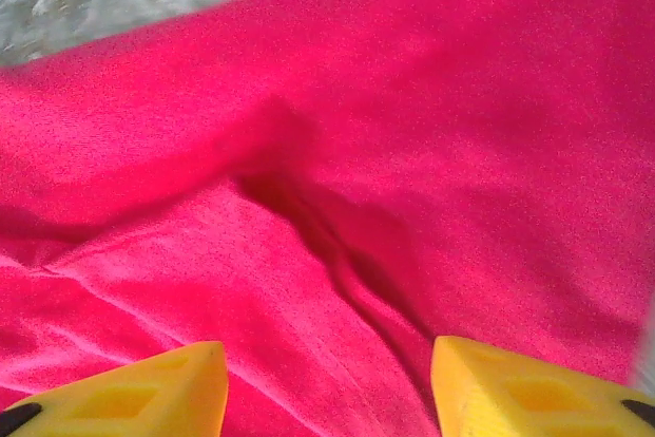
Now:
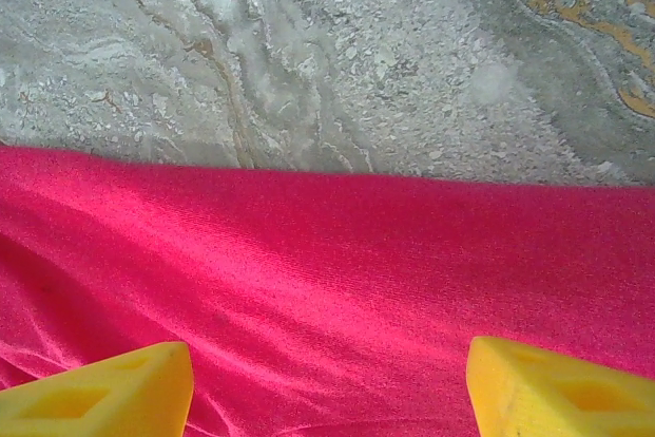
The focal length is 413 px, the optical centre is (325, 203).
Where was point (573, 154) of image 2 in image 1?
out of view
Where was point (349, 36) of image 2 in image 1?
out of view
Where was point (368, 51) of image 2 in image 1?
out of view
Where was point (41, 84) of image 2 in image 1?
out of view
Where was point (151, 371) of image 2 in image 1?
on the gripper
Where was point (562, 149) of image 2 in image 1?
out of view
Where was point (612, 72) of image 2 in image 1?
out of view
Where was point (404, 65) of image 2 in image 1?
out of view
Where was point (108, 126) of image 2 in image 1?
out of view
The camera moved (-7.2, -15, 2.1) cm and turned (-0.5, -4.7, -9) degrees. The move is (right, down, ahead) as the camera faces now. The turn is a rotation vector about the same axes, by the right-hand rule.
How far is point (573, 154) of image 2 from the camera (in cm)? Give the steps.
In image 1: out of view, so can't triangulate
Estimated depth ≈ 11.7 cm
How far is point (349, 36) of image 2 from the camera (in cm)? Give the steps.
In image 1: out of view, so can't triangulate
Estimated depth ≈ 14.1 cm
